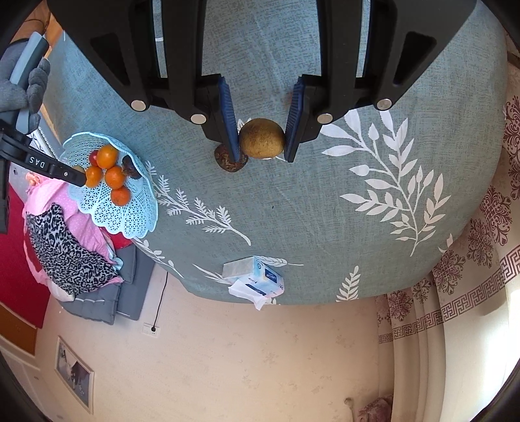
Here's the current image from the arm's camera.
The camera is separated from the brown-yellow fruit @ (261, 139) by 111 mm.
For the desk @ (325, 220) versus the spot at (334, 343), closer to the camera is the desk @ (325, 220).
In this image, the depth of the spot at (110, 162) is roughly 233 mm.
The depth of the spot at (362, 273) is 431 mm.
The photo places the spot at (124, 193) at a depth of 282 mm.
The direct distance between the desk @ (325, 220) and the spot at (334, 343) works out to 968 mm.
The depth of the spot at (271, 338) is 985 mm.
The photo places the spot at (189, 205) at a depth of 324 mm.
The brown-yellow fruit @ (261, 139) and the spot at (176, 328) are 1486 mm apart.
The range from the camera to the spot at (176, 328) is 1132 mm.
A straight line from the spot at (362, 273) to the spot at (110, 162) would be 566 mm long.
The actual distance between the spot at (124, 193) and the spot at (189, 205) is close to 121 mm.
